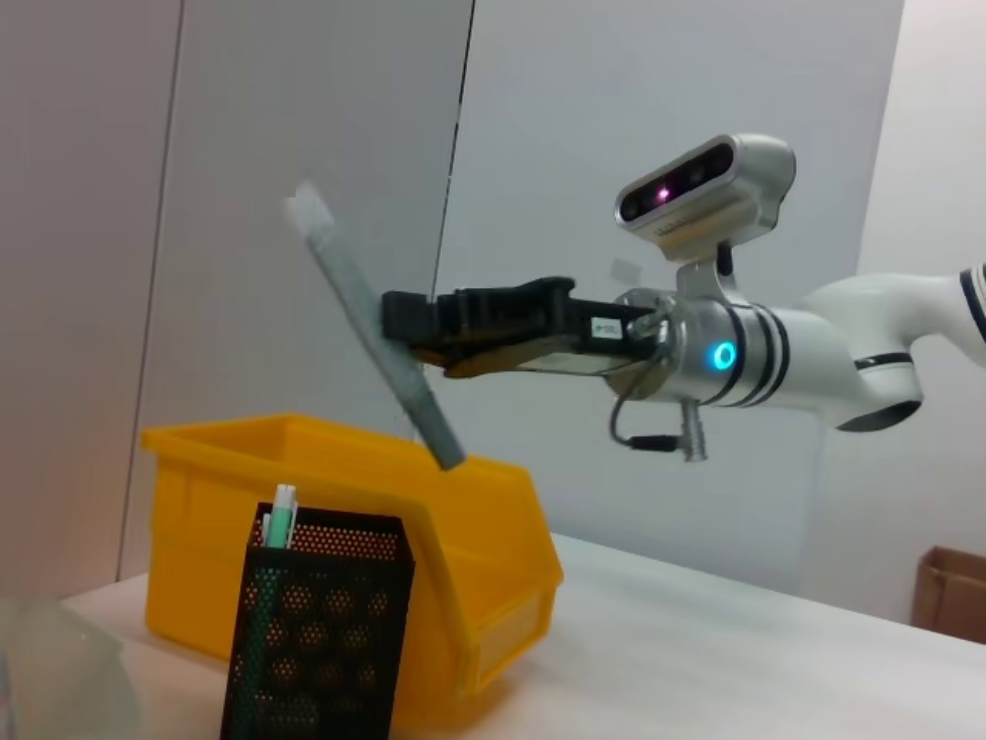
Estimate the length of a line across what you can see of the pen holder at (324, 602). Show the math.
Real size ≈ 7.1 cm
Edge pixels: (236, 618), (402, 640)
Size in the image = √((402 - 236)² + (640 - 618)²) = 167 px
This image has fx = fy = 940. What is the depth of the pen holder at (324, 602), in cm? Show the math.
Distance = focal length · real size / size in the image = 940 · 7.1 / 167 = 40.0 cm
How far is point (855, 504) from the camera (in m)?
2.597
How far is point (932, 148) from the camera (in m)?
2.375
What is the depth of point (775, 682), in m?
0.620
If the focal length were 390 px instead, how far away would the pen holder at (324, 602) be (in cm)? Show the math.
Distance = focal length · real size / size in the image = 390 · 7.1 / 167 = 16.6 cm
